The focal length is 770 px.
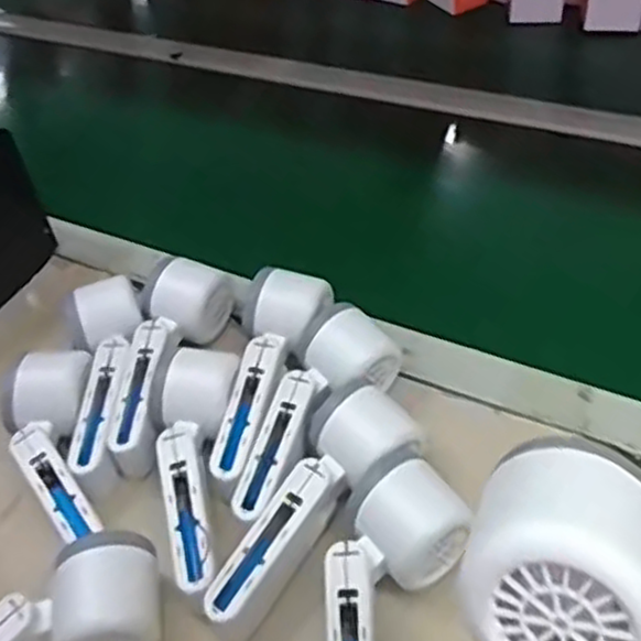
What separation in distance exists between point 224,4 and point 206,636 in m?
0.945

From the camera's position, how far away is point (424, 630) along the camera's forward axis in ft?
1.560

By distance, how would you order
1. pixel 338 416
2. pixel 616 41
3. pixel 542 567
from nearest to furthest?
1. pixel 542 567
2. pixel 338 416
3. pixel 616 41

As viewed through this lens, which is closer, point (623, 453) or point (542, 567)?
point (542, 567)

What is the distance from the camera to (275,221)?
136.6 cm

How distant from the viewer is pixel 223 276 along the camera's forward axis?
1.987ft

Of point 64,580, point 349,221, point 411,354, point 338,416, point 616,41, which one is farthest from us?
point 349,221

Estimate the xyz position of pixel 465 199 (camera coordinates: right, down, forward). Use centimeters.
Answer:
(25.0, -21.6, 132.7)

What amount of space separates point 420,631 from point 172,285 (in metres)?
0.279

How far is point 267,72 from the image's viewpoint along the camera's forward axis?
0.908 meters

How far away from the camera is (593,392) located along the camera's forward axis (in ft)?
1.832

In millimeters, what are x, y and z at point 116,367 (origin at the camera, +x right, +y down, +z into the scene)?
(-145, 29, 556)

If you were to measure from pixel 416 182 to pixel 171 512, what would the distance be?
3.025 feet

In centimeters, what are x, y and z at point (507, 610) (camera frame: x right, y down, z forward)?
(5.3, 8.0, 24.7)

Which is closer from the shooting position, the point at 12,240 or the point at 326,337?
the point at 326,337

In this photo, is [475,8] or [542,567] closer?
[542,567]

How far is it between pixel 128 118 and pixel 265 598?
0.943 m

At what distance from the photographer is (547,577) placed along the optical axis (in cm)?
23.8

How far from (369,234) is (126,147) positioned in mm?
453

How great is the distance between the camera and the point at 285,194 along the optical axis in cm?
133.7

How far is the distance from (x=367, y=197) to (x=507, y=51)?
1.420ft

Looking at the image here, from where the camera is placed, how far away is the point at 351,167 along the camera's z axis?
129.6 cm

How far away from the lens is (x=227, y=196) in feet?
4.350
